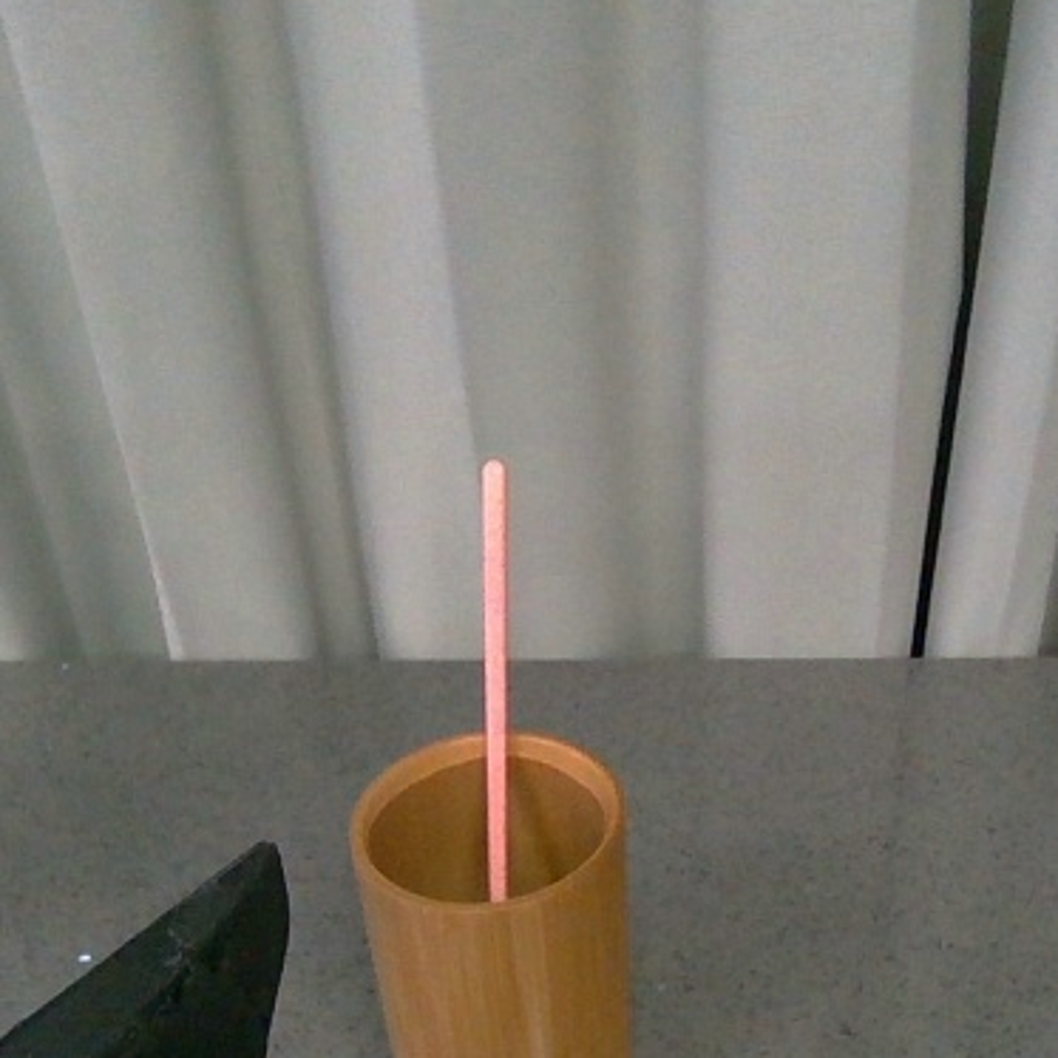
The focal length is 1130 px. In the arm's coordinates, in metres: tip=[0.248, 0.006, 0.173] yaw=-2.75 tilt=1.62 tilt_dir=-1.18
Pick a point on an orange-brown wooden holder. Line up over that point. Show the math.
Orange-brown wooden holder: at (497, 1019)
Spot straight below the gripper: below the image
Error right in the image ≈ -0.053 m
Error up in the image ≈ 0.155 m
Image right, in the arm's axes = (cos(yaw), sin(yaw)) = (cos(-2.75), sin(-2.75)) = (-0.924, -0.382)
Image up, in the arm's axes = (-sin(yaw), cos(yaw)) = (0.382, -0.924)
Move = error right * image right + error up * image up = -0.053 * (-0.924, -0.382) + 0.155 * (0.382, -0.924) = (0.108, -0.123) m
Goal = tip + move = (0.248, 0.006) + (0.108, -0.123) = (0.356, -0.117) m
Distance to move = sqrt(0.108^2 + (-0.123)^2) = 0.164 m
Lined up before moving (within 0.02 m)? 0.164 >= 0.02, so no
